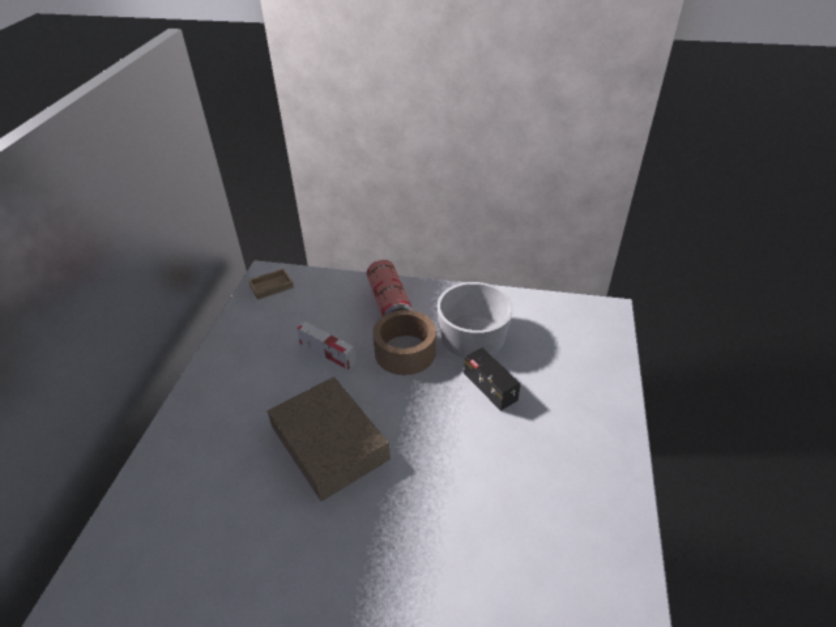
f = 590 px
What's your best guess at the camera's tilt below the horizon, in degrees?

42°

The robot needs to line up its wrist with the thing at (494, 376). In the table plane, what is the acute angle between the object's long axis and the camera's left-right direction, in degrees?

56°

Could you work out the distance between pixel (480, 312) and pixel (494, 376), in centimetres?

18 cm

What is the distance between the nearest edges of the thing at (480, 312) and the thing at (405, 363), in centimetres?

1 cm

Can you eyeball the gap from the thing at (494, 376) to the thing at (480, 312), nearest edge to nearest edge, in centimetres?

1 cm

